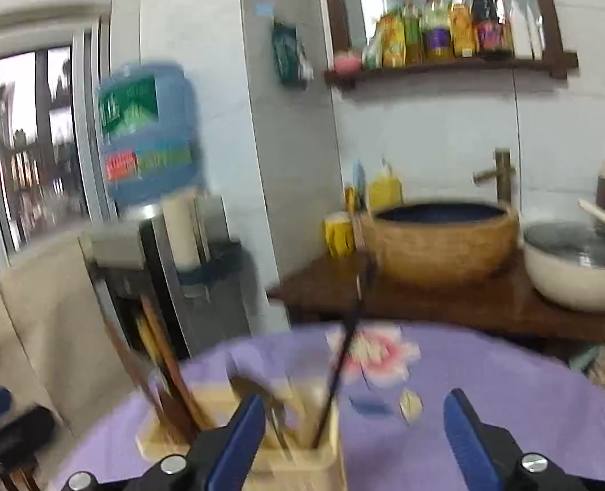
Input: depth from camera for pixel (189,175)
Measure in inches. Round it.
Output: about 36 in
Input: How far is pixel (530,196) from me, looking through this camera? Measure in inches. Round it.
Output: about 33 in
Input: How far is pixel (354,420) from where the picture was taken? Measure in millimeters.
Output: about 377 mm
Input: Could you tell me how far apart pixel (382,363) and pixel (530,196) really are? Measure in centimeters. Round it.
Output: about 73 cm
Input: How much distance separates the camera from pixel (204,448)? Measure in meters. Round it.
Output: about 0.08 m
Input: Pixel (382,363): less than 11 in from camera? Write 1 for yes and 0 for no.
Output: 0
